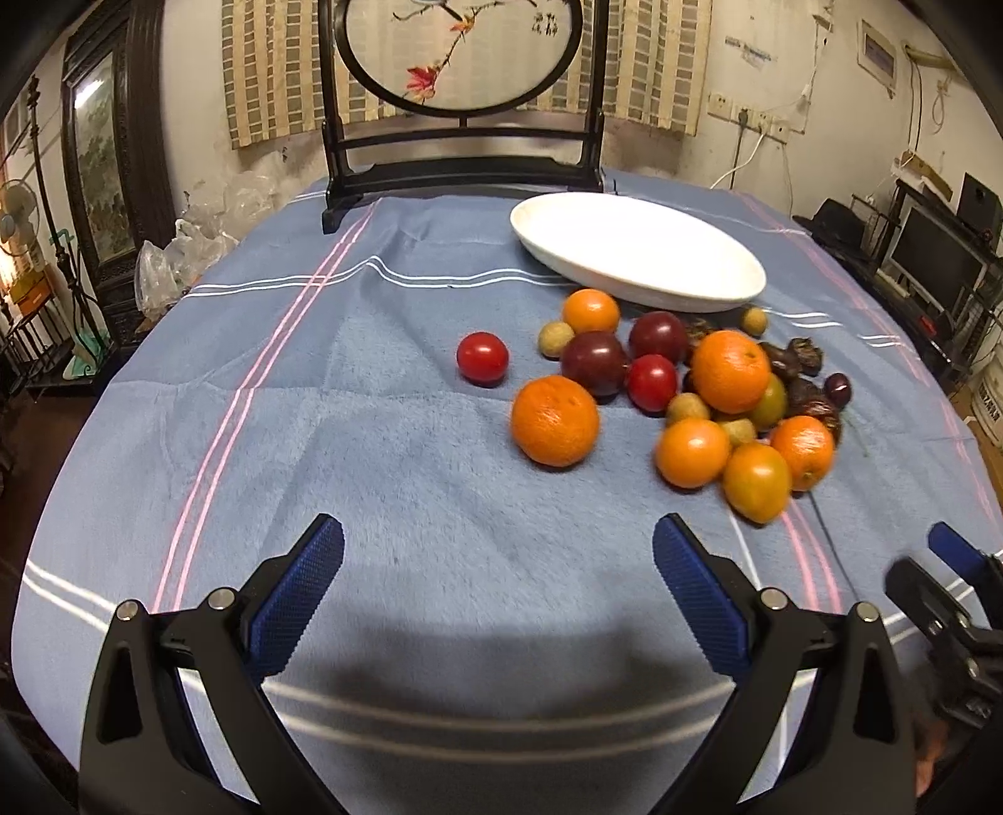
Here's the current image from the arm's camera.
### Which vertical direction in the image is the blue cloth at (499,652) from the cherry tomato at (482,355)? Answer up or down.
Down.

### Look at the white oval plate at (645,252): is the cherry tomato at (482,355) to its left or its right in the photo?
Left.

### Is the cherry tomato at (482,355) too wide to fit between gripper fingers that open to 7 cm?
No.

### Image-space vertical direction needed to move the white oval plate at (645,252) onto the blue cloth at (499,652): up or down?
Down.

